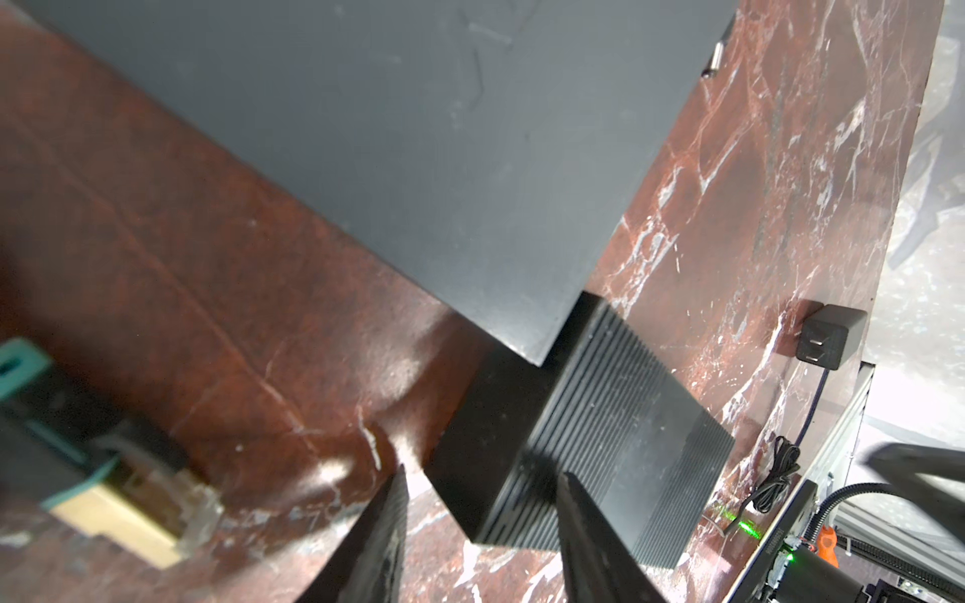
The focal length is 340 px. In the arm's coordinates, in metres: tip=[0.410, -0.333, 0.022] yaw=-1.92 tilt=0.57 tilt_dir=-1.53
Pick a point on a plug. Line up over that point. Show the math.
Plug: pixel (832, 329)
Where the gripper would land: (477, 496)
Offset right in the image ≈ 0.315 m
Offset up in the image ≈ -0.011 m, after correcting for the viewing angle (in raw pixels, the point is above the landing spot)
Image right, in the arm's axes = (cos(yaw), sin(yaw)) = (cos(-1.92), sin(-1.92)) = (-0.342, -0.940)
Image up, in the arm's axes = (-sin(yaw), cos(yaw)) = (0.940, -0.342)
Move = offset right × image right + offset up × image up = 0.315 × (-0.342, -0.940) + (-0.011) × (0.940, -0.342) = (-0.118, -0.292) m
Target = tip + move = (0.410, -0.333) + (-0.118, -0.292) = (0.292, -0.625) m
Length of the move = √((-0.118)² + (-0.292)²) = 0.315 m
Lined up to begin with (within 0.02 m)? 0.315 ≥ 0.02, so no
